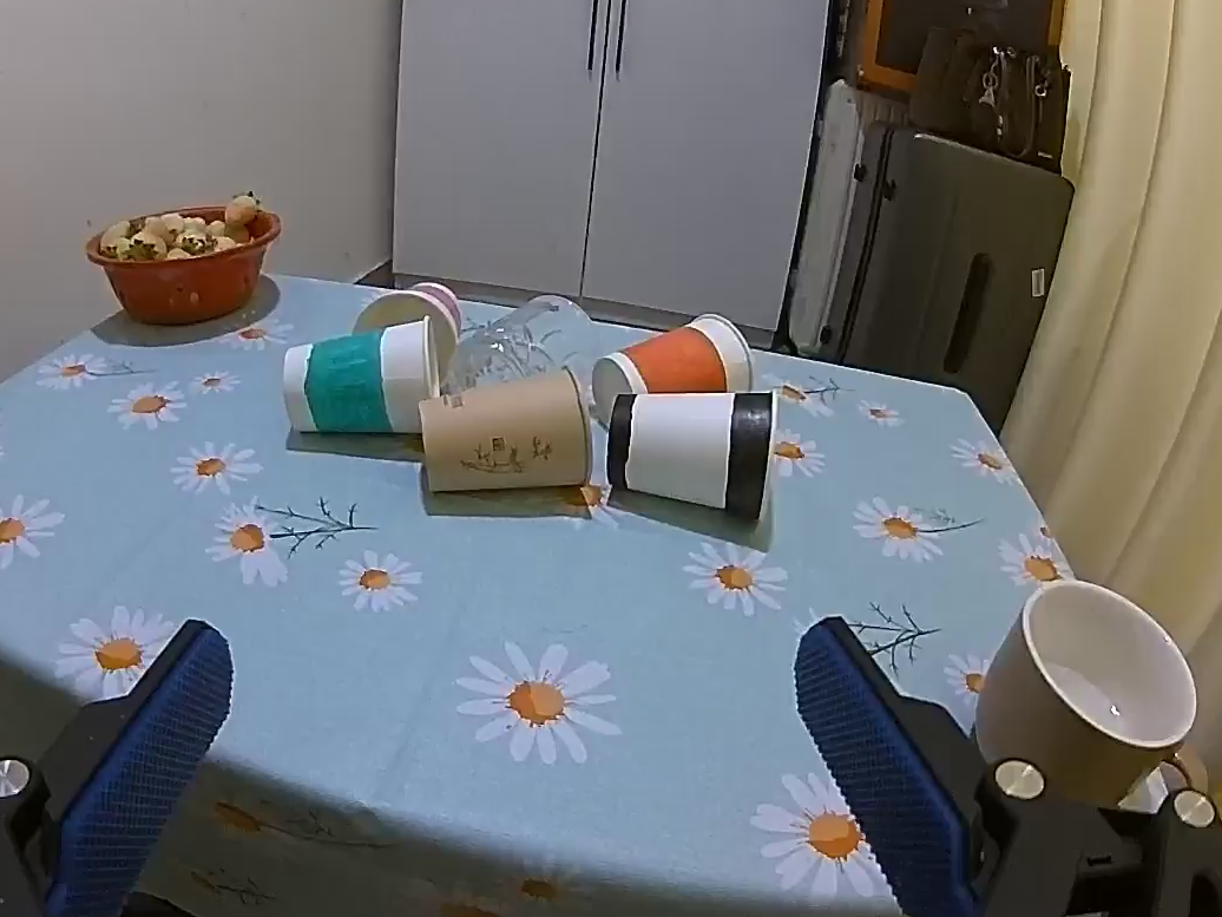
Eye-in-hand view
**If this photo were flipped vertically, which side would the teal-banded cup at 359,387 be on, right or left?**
left

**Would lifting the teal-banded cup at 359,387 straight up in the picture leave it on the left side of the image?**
yes

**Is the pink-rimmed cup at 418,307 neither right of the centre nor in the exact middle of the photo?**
yes

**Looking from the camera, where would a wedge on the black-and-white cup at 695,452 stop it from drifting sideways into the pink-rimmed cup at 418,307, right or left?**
left

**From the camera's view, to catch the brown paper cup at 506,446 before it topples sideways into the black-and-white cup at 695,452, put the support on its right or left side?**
right

